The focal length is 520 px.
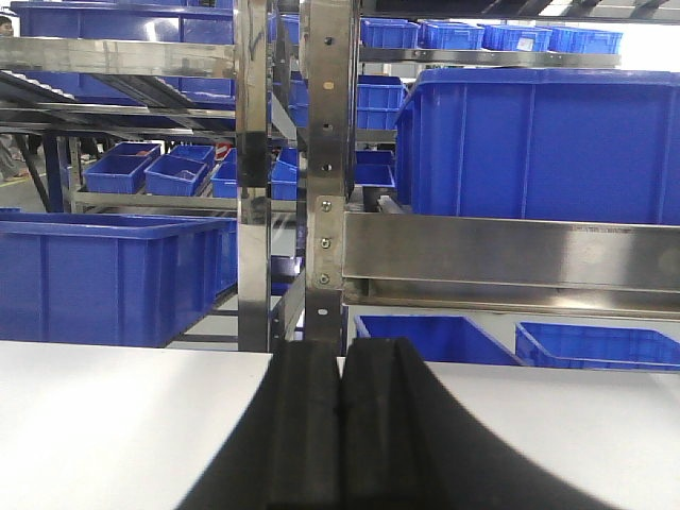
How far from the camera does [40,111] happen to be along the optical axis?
1.05 m

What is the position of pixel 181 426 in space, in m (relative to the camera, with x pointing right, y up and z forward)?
(-0.141, -0.166, 0.472)

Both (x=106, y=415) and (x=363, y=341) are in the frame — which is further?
(x=106, y=415)

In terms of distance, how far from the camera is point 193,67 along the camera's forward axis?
0.63 meters

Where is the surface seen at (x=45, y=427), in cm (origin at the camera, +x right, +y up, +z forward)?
(-25.3, -16.1, 45.7)

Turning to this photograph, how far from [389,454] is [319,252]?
2.029 ft

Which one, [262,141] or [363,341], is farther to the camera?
[262,141]

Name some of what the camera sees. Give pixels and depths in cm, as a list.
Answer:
- white table (107,415): 48.1 cm
- steel post (324,171): 66.8 cm

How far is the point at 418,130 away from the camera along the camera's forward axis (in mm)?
656

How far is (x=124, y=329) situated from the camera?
0.69 meters

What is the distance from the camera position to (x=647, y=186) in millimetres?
547

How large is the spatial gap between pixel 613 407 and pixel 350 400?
519 millimetres

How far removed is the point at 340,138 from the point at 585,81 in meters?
0.28

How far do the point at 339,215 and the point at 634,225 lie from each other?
33.2cm

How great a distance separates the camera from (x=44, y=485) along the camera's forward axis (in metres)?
0.39

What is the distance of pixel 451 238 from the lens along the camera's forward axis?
0.55 meters

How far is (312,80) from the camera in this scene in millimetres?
643

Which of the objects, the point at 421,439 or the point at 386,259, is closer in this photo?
the point at 421,439
